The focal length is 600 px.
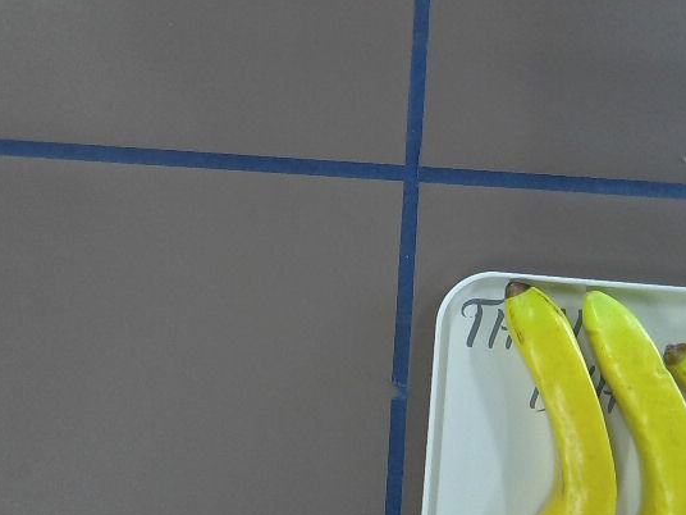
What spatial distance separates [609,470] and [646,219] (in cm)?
15.7

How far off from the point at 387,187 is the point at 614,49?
171 mm

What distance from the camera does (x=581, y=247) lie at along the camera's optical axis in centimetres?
37.9

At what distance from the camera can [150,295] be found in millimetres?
367

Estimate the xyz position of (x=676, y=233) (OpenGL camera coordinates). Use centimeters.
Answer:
(21.4, 1.5, -38.2)

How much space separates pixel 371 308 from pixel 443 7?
19.4 centimetres

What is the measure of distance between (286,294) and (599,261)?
200 mm

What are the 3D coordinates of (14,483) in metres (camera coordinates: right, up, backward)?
(-0.201, -0.139, -0.363)

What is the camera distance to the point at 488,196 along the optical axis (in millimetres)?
376

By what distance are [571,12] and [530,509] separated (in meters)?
0.317

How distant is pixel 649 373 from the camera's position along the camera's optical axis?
35.0 centimetres

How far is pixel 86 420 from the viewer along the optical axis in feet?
1.197

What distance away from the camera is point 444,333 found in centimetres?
36.7

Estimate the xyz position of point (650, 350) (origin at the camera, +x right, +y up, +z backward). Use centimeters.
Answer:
(18.1, -5.5, -35.0)

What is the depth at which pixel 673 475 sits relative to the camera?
1.155 ft

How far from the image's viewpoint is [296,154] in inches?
14.59

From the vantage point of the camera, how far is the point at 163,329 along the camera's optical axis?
0.367 meters

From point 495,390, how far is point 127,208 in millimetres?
256
